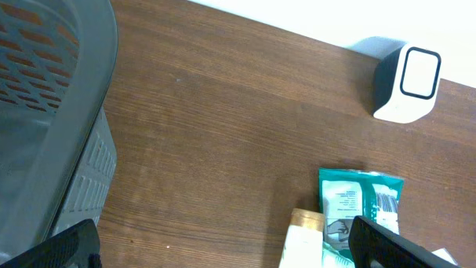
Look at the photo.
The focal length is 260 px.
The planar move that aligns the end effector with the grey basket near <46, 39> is 0.147 m left and 0.057 m up.
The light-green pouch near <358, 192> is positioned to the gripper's right.
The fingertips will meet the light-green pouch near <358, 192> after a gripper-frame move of 0.216 m right, 0.184 m down and 0.265 m forward.
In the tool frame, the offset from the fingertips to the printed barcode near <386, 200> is 0.257 m right, 0.191 m down and 0.253 m forward.
